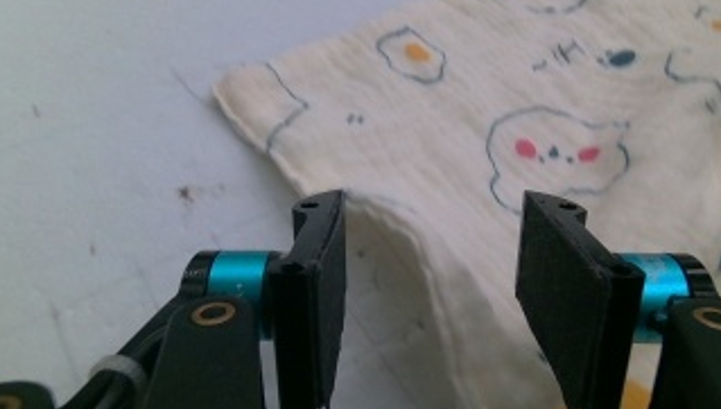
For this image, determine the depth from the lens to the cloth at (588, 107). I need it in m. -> 0.184m
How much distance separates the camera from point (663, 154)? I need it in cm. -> 15.6cm
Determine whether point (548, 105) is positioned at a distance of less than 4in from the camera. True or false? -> false
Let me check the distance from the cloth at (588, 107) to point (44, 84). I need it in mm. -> 191mm
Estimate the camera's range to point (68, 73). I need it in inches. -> 6.6in
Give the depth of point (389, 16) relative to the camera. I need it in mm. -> 207mm
